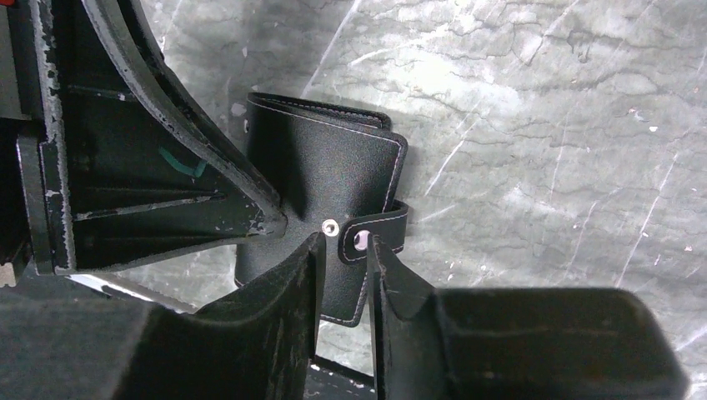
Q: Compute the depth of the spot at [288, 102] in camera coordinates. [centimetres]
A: 18 cm or so.
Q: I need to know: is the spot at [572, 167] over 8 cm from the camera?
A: Yes
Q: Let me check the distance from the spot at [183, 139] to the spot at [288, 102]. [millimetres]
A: Straight line: 69 mm.
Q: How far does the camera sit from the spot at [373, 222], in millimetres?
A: It's 161 mm away.
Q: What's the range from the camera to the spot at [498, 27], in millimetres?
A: 150 mm.
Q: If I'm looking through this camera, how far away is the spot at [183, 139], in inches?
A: Roughly 5 in.
